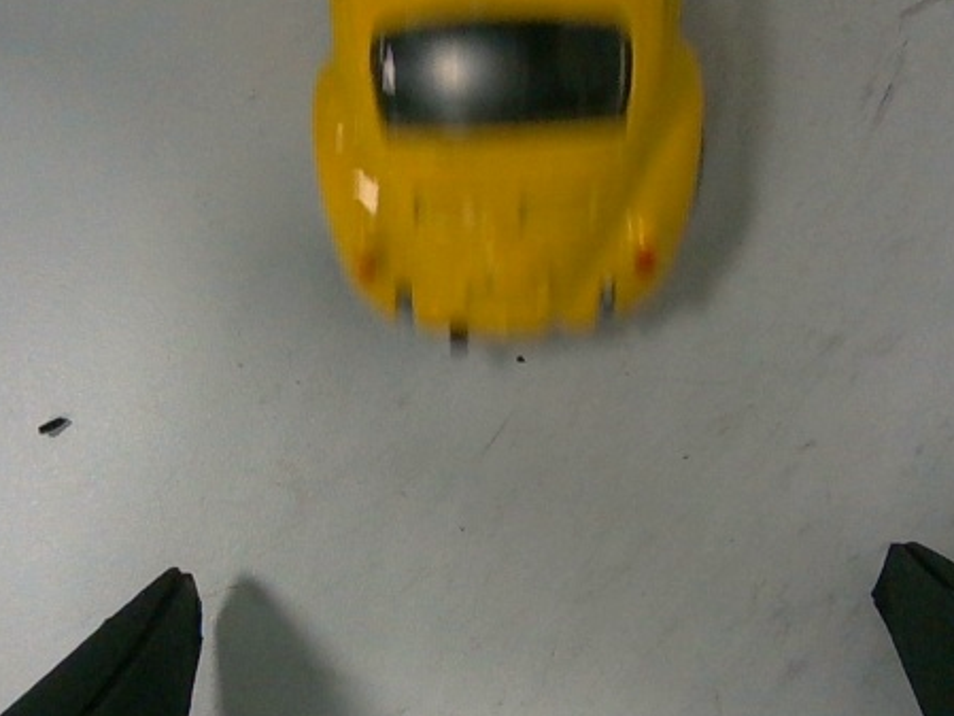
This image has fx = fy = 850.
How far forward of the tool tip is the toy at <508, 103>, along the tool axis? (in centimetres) 1.4
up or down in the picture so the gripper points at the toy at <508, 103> up
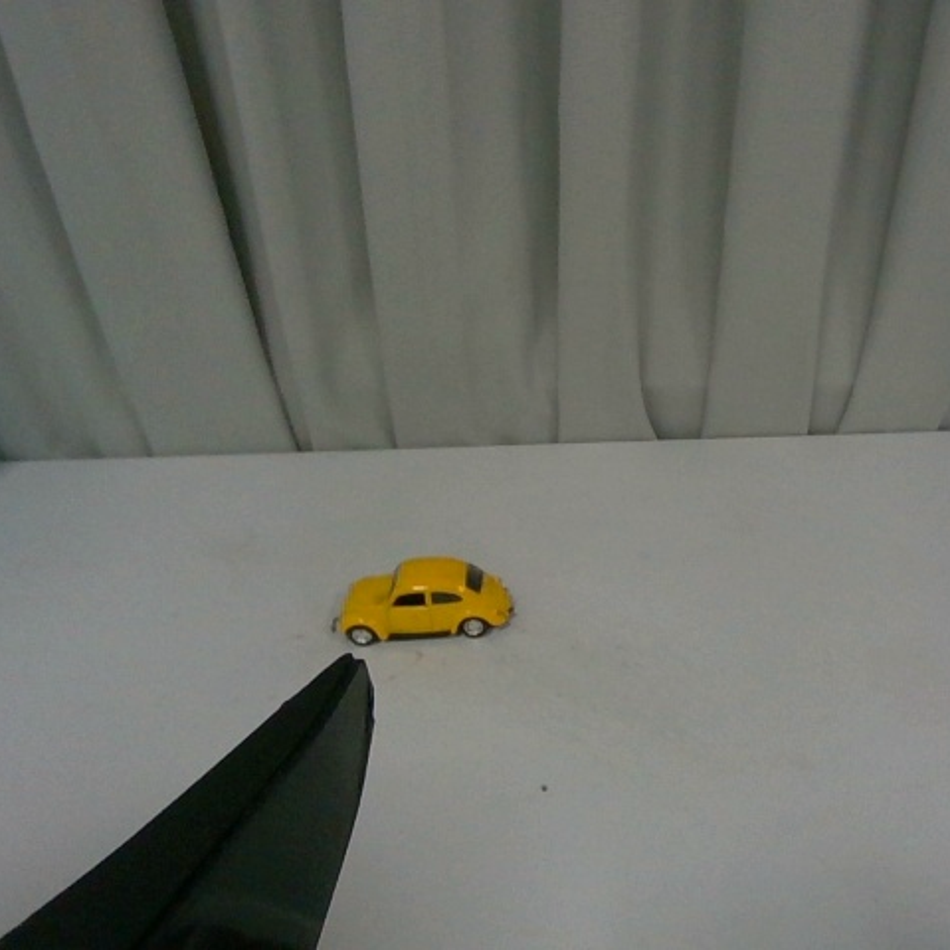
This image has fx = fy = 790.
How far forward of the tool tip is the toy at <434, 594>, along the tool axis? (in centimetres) 29.0
